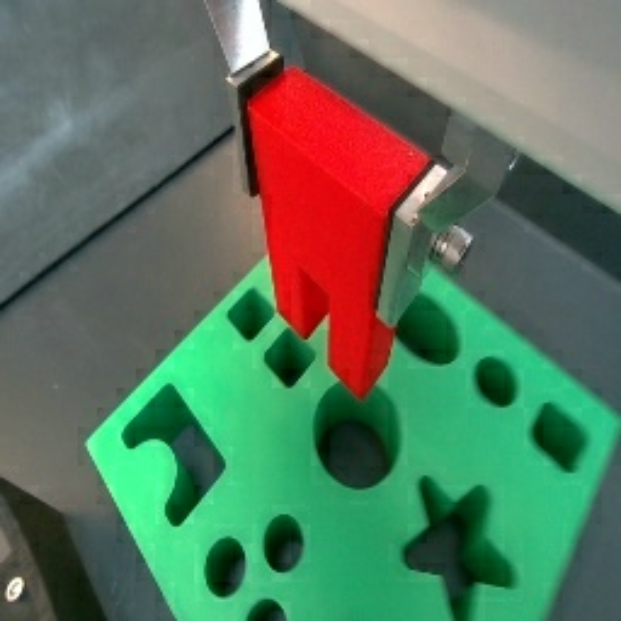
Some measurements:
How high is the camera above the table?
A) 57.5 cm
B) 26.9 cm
B) 26.9 cm
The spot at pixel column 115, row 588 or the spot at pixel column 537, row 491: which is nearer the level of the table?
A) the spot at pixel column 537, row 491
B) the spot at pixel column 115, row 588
B) the spot at pixel column 115, row 588
